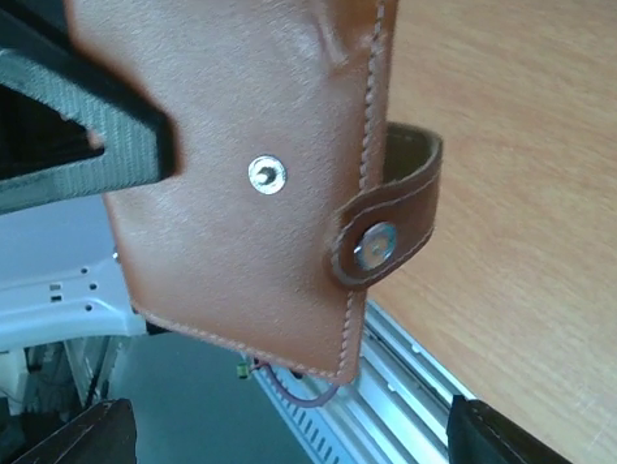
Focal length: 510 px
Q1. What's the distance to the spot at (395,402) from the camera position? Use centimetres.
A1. 41.3 cm

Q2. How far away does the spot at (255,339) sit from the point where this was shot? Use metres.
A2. 0.133 m

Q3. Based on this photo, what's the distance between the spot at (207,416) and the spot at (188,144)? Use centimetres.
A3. 57.5 cm

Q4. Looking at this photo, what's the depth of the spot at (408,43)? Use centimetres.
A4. 43.0 cm

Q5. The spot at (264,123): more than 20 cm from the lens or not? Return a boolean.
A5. False

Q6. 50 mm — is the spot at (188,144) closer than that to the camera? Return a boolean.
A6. False

